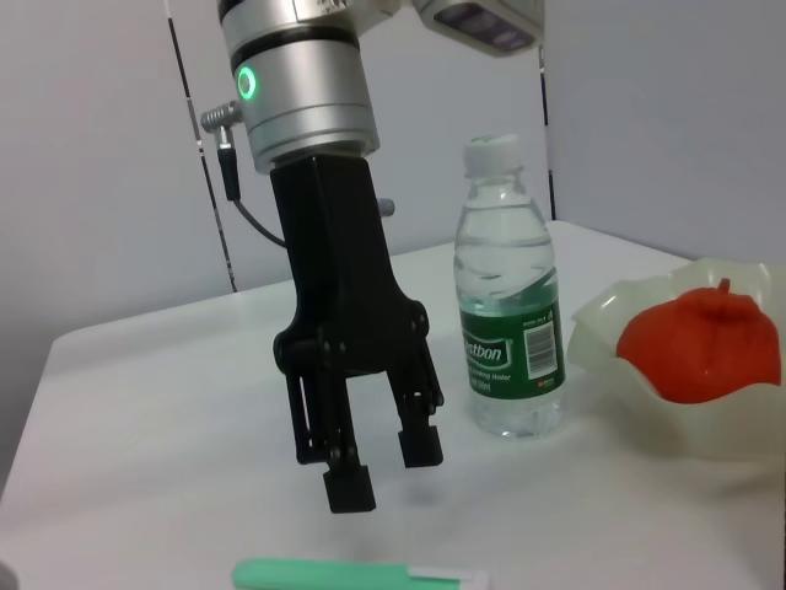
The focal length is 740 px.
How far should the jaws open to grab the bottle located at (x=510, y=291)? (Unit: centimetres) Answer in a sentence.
The estimated width of the bottle located at (x=510, y=291) is 5.7 centimetres.

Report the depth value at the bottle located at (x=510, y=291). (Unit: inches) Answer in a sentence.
The camera sees the bottle located at (x=510, y=291) at a depth of 16.3 inches.

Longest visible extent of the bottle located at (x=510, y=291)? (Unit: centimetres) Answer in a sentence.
The length of the bottle located at (x=510, y=291) is about 18.0 centimetres.

